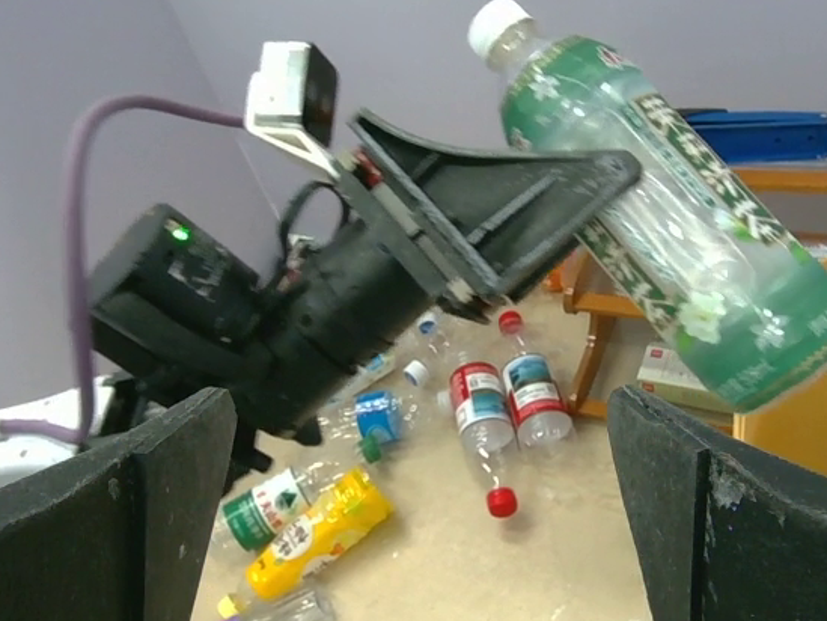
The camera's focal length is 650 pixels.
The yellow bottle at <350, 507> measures 0.055 metres across.
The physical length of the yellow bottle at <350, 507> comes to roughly 0.216 metres.
